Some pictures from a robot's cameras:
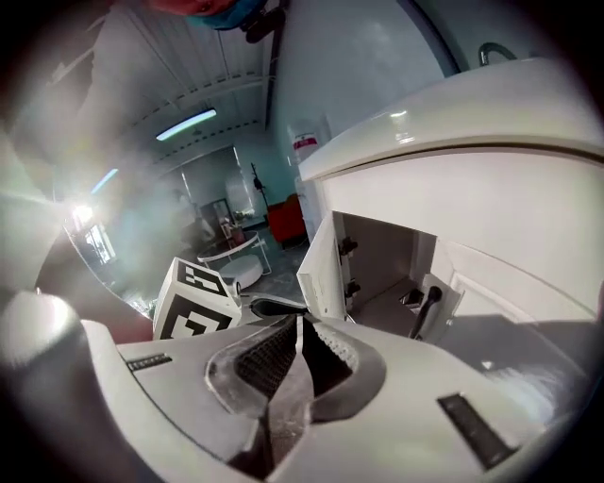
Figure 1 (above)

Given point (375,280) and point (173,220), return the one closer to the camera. point (375,280)
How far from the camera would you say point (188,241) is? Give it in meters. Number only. 2.40
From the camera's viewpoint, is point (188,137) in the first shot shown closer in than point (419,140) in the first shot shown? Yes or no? No
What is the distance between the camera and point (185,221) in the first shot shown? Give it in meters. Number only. 2.61
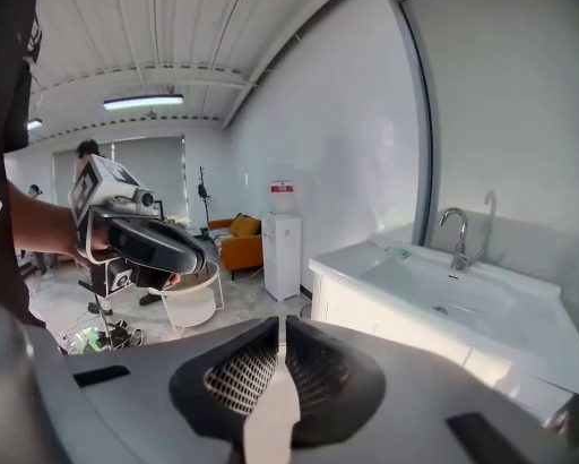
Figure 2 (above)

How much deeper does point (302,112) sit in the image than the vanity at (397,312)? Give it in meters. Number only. 0.93
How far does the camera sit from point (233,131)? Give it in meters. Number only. 3.29
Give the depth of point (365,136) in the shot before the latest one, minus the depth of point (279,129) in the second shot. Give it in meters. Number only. -1.57
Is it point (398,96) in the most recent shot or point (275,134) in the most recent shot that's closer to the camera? point (398,96) in the most recent shot
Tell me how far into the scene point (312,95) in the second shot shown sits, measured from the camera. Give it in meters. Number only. 1.20
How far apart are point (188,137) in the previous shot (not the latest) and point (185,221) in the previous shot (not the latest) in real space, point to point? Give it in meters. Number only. 2.05
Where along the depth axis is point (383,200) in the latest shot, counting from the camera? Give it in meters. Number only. 0.89
